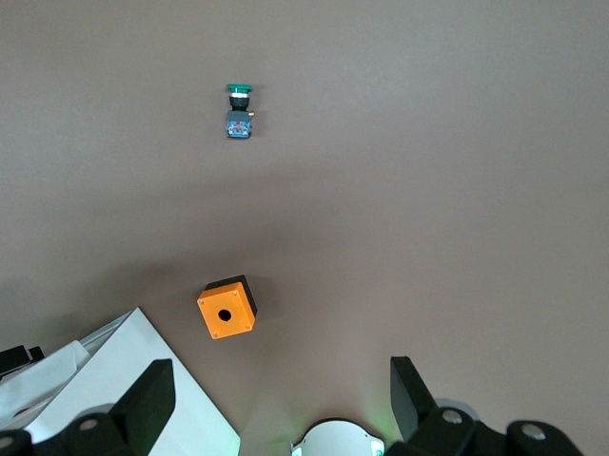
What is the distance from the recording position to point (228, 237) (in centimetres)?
64.1

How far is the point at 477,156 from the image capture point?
588 millimetres

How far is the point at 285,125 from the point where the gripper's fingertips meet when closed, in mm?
477

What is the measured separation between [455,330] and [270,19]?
61.3 cm

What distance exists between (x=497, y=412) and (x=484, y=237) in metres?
0.376

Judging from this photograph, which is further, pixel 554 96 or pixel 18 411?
pixel 554 96

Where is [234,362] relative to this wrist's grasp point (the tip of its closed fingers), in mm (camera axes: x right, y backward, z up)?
(-130, -552, -200)

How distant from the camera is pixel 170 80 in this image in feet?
1.867

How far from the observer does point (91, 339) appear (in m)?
0.653

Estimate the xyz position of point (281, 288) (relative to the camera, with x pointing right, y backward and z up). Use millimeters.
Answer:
(-46, -667, -107)

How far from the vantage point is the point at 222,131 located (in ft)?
1.935

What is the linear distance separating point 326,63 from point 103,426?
0.554 metres

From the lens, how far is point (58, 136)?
1.967ft

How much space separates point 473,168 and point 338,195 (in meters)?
0.222

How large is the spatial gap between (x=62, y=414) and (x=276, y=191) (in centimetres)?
41.7

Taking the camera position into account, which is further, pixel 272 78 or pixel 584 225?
pixel 584 225

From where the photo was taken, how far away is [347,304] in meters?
0.672

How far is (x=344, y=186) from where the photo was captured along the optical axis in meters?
0.610

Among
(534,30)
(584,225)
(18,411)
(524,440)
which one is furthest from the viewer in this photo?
(584,225)

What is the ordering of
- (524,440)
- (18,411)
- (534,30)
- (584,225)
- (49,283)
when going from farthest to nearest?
(49,283)
(584,225)
(534,30)
(18,411)
(524,440)

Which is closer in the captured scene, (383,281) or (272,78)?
(272,78)

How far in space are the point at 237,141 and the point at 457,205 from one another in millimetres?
377

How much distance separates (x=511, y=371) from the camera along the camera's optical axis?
702 mm

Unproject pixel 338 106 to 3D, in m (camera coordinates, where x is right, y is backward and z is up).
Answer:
(0.049, -0.573, 0.191)

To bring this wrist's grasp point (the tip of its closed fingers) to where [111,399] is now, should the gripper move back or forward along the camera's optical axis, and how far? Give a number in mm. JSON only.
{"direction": "forward", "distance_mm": 354}

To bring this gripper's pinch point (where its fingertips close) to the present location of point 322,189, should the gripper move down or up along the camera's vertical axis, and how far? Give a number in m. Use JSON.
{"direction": "up", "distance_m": 0.126}

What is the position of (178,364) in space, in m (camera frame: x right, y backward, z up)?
(-0.247, -0.706, -0.260)
